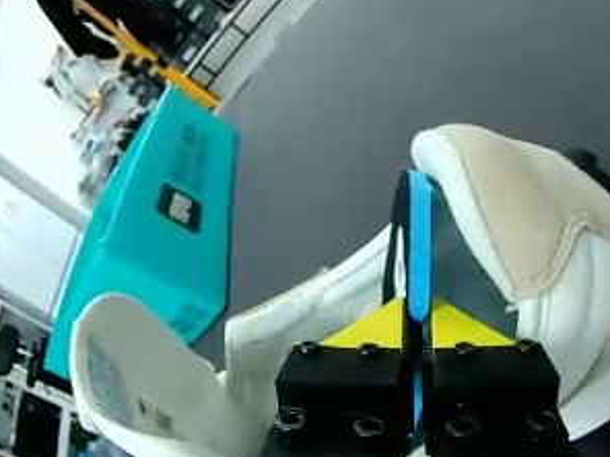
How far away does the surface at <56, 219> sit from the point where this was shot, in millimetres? The camera is 3061 mm from the surface at <56, 219>.
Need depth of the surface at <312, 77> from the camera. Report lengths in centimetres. Around 55.6 cm.
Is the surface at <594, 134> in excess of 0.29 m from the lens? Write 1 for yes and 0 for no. 0
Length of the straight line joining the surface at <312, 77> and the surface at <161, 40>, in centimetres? ~213.8 cm
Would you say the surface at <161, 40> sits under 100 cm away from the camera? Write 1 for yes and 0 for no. 0
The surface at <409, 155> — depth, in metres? 0.308 m from the camera.
